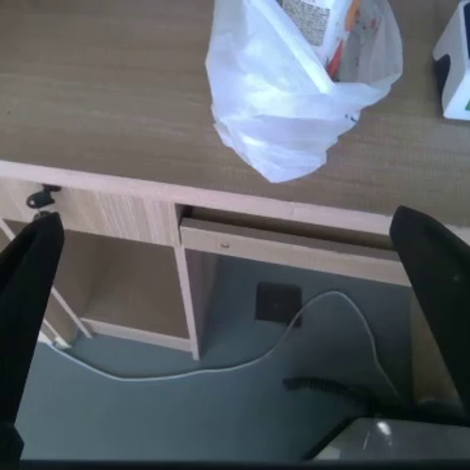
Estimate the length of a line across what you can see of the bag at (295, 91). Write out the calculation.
Physical size ~ 15.3 cm
Edges: (210, 91), (388, 91)
Size in pixels = 388 - 210 = 178 px
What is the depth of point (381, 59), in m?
0.41
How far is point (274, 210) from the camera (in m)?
0.41
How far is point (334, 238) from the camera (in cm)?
49.6
